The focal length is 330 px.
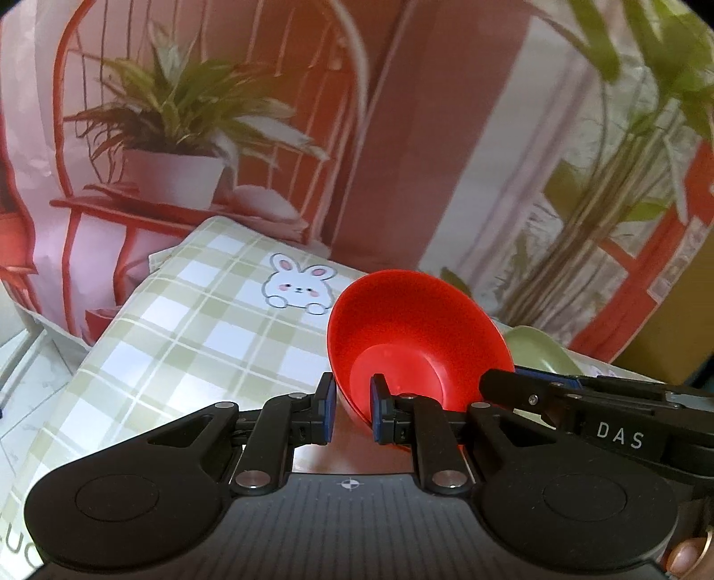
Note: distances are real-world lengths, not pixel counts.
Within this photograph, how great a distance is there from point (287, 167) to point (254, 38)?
5.63 inches

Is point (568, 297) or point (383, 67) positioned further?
point (568, 297)

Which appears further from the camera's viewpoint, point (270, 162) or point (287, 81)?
point (270, 162)

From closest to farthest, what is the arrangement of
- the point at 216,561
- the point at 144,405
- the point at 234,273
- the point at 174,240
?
the point at 216,561
the point at 144,405
the point at 234,273
the point at 174,240

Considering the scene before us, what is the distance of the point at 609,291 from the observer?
346mm

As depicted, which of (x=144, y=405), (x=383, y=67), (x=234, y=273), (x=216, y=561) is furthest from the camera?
(x=234, y=273)

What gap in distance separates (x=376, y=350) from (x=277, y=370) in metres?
0.086

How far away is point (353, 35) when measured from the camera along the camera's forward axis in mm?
213

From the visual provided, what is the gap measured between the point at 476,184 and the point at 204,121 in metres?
0.287

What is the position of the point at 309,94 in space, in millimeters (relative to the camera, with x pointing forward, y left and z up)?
(261, 38, 188)

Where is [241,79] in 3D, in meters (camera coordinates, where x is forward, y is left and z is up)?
(0.249, 0.102, 0.205)

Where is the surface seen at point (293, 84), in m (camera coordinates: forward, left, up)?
(0.253, 0.053, 0.195)

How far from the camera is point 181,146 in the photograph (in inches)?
11.96

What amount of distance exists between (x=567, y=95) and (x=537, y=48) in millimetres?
54

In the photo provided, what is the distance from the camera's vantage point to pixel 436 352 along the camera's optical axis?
8.05 inches

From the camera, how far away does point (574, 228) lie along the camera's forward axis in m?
0.310

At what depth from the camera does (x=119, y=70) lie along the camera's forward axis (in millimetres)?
220

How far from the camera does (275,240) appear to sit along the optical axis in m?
0.380

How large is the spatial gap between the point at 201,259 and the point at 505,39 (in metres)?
0.353

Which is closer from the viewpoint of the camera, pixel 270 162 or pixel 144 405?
pixel 144 405

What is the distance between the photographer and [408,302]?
202 millimetres

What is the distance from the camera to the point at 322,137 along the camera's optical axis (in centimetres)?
29.5

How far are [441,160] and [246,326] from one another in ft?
0.776
